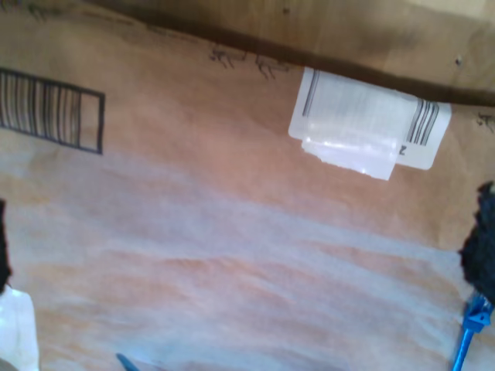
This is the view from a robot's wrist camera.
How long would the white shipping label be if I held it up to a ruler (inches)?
3.0

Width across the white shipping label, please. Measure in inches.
1.7

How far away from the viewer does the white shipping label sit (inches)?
9.5

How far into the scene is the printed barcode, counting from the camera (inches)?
10.8

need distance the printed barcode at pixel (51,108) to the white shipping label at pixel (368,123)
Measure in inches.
7.0

